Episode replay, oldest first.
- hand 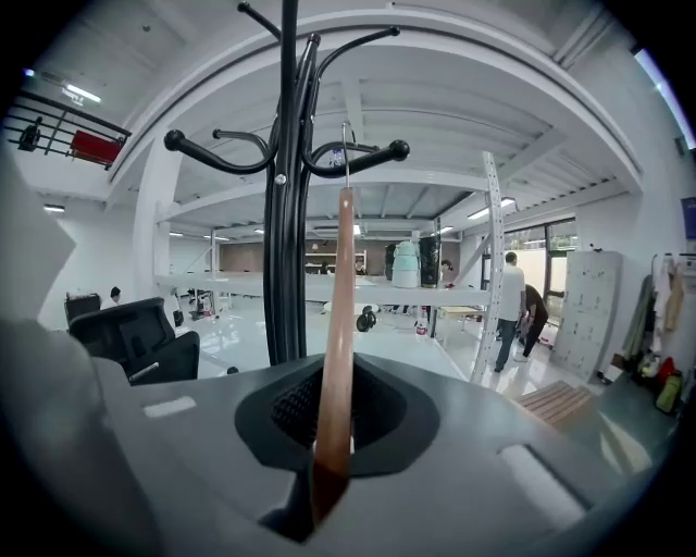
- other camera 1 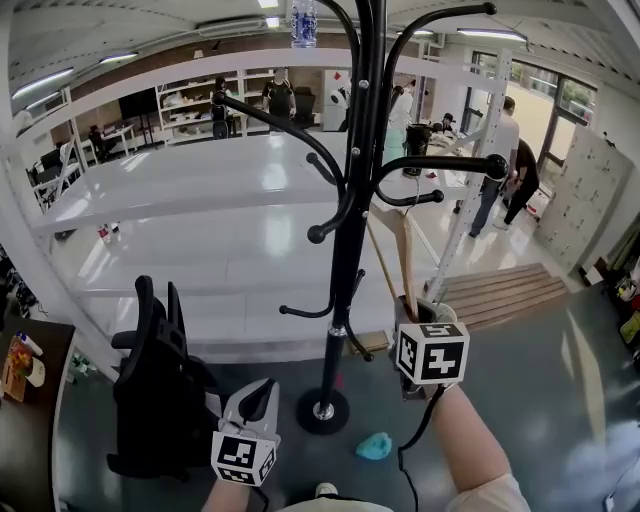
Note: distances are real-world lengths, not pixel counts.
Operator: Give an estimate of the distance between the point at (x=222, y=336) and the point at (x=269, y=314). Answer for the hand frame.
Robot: 112.5 cm.
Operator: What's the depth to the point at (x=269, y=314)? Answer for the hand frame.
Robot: 18.3 cm.
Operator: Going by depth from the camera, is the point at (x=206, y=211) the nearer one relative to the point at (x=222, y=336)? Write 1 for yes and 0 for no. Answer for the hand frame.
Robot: 1
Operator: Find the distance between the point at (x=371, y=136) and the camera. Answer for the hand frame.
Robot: 138.3 cm.
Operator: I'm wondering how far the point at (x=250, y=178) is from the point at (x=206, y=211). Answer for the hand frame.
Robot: 195.3 cm.
